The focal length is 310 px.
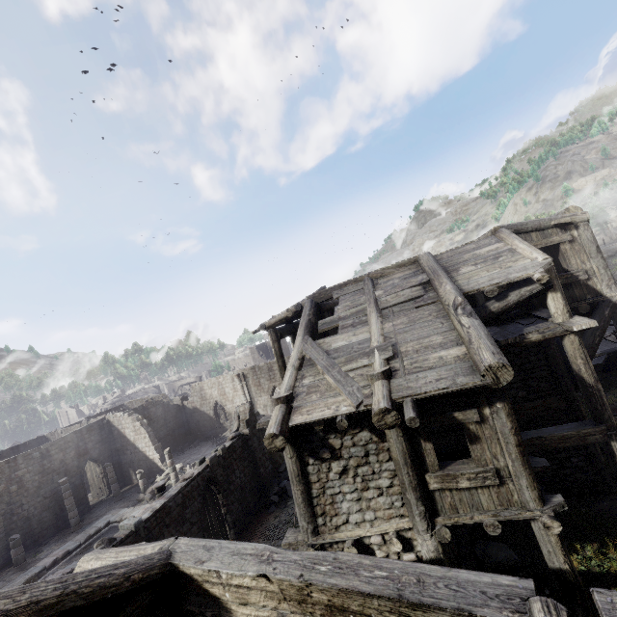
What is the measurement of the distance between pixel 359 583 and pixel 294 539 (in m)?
5.67

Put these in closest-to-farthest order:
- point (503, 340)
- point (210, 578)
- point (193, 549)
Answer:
point (210, 578) → point (193, 549) → point (503, 340)

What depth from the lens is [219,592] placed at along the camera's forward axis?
141 inches

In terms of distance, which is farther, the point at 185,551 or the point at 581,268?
the point at 581,268

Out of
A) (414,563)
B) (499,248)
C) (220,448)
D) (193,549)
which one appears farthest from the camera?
(220,448)

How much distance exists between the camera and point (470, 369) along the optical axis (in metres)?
6.10

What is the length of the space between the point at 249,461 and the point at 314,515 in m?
12.1

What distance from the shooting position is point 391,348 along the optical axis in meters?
7.48

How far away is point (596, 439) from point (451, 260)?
234 inches

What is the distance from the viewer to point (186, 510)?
13414 millimetres

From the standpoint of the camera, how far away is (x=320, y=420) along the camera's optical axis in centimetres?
700

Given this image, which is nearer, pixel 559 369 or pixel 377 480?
pixel 377 480

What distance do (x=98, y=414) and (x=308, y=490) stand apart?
140 feet

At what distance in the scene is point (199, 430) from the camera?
3891 centimetres

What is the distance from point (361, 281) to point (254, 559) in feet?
30.6

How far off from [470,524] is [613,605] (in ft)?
34.6

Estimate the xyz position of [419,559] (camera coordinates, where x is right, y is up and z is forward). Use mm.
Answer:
(2398, -5409, 6645)

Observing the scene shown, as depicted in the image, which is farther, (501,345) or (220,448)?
(220,448)

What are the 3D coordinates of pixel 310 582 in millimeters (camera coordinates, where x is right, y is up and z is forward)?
(23, -2631, 2959)

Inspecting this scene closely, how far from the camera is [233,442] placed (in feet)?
57.2

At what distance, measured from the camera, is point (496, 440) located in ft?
20.8

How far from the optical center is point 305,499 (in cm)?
734

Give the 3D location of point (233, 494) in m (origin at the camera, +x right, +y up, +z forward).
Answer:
(-3.94, -9.79, 16.28)
